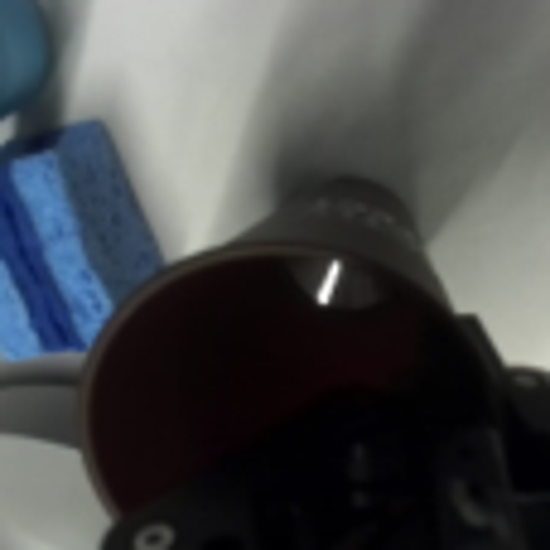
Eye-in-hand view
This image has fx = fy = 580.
### I'd like to know the distance between the surface at (98, 156) and the surface at (36, 306). Round it.
0.06 metres.

### I'd like to know the distance between the surface at (523, 330) and the surface at (69, 94). Round it.
0.21 metres.

### I'd like to know the distance between the surface at (132, 224) and the surface at (84, 330). Round it.
0.05 metres.

### Depth to the surface at (69, 94), please. Round it.
0.23 metres.

### Depth reading at the surface at (523, 330)? Round it.
0.25 metres.

### Please tell me the depth of the surface at (36, 306) as seen from the camera. Round it.
0.21 metres.

